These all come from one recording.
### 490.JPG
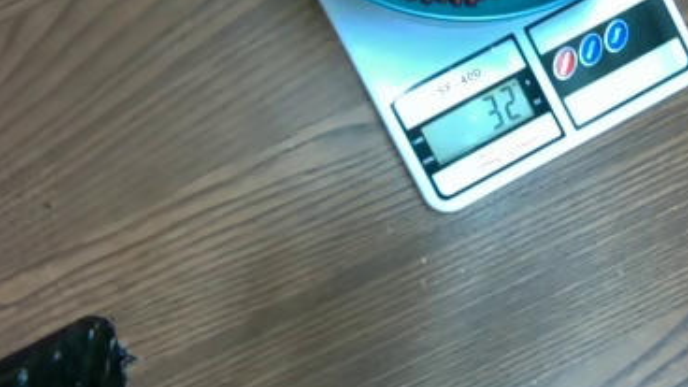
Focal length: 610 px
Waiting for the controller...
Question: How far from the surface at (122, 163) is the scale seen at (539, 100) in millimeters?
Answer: about 210 mm

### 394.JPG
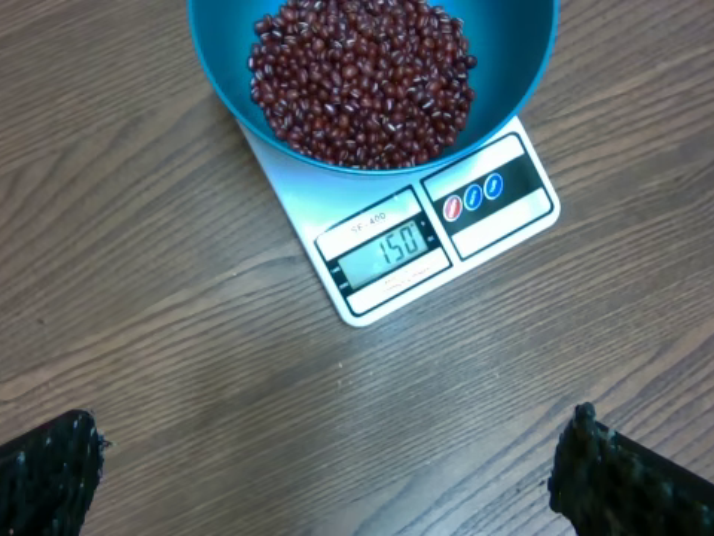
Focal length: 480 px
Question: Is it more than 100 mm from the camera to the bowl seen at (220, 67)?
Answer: yep

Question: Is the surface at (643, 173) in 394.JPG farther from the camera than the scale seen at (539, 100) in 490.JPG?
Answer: yep

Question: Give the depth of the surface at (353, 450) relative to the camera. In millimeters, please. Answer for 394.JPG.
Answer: about 296 mm

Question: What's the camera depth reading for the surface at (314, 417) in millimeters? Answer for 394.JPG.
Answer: about 297 mm

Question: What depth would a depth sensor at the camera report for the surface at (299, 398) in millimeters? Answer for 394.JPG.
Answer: about 298 mm

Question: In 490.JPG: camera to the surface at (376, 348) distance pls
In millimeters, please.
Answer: about 306 mm

